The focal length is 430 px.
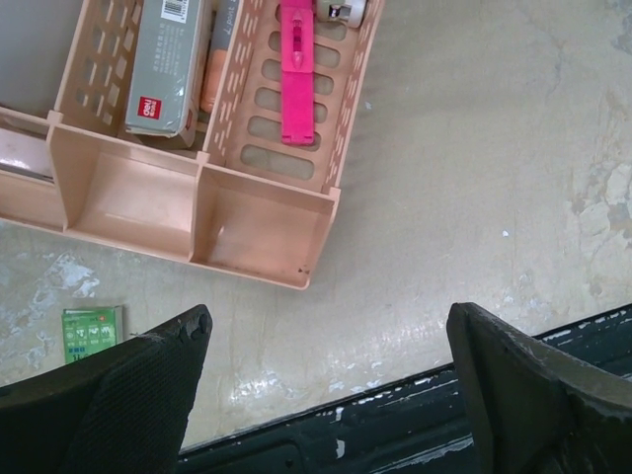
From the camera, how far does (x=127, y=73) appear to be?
0.316 meters

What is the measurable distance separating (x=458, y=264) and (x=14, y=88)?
0.329 metres

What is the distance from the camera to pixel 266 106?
13.51 inches

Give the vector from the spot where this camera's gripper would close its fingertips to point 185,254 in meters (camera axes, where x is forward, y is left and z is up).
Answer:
(0.154, 0.097, 0.014)

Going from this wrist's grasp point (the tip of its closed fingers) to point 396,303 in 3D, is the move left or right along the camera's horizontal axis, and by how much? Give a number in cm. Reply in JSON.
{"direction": "right", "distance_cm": 6.1}

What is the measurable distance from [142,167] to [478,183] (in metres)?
0.269

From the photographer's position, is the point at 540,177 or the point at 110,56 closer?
the point at 110,56

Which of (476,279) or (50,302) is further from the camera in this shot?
(476,279)

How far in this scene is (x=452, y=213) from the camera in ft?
1.180

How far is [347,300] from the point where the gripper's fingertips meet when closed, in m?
0.204

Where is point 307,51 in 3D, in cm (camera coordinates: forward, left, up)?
(33.0, 0.6, 14.3)

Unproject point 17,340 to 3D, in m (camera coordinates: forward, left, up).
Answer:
(0.324, 0.213, -0.074)

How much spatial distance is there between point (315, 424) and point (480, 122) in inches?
11.50

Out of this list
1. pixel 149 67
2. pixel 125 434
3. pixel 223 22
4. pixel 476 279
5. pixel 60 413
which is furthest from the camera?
pixel 476 279

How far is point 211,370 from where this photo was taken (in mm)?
337

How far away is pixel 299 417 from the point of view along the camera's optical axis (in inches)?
13.57

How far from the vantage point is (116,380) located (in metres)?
0.096

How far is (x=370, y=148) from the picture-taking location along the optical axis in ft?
1.161

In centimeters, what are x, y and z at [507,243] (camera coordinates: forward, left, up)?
(36.4, -17.2, -0.6)

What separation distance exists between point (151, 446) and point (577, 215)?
0.393 meters

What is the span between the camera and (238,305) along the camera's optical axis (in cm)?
34.0

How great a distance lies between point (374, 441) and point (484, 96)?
31.3cm

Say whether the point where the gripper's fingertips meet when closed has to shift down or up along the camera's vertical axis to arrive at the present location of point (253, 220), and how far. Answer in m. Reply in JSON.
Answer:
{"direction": "up", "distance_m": 0.039}

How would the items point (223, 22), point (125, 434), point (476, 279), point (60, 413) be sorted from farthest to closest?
1. point (476, 279)
2. point (223, 22)
3. point (125, 434)
4. point (60, 413)

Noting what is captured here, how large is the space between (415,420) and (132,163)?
0.297 m

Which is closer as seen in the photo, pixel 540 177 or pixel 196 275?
pixel 196 275

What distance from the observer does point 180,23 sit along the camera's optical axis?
0.281m
